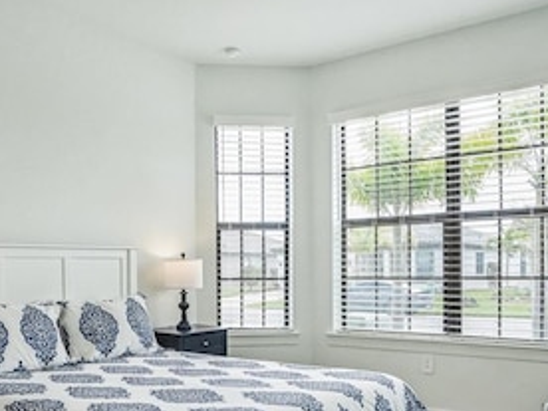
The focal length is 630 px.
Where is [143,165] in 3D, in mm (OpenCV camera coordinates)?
(-1011, -295, 4855)

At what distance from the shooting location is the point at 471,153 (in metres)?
4.76

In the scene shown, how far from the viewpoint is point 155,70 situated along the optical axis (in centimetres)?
502

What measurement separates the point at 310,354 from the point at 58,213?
240 centimetres

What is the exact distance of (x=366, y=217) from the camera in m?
5.20

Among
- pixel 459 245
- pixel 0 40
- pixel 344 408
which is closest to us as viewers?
pixel 344 408

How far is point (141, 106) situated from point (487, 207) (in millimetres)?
2651

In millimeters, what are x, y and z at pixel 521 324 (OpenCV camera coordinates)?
(1687, 835, 4433)

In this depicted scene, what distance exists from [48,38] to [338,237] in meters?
2.66

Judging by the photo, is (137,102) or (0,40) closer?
(0,40)

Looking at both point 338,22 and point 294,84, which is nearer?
point 338,22

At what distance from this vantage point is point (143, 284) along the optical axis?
15.7ft

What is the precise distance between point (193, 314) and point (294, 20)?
2369mm

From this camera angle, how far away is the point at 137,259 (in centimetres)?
471

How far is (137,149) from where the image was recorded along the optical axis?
482 cm

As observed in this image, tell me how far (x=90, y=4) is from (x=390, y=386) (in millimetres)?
3011

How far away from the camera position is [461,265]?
4.72 metres

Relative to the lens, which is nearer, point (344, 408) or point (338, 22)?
point (344, 408)

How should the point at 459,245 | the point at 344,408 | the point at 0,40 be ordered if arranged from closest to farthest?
the point at 344,408 < the point at 0,40 < the point at 459,245

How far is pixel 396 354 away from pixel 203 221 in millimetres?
1881

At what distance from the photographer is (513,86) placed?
180 inches

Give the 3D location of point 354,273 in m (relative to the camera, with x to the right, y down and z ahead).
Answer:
(0.65, 0.57, 5.21)

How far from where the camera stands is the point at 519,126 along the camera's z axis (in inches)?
181
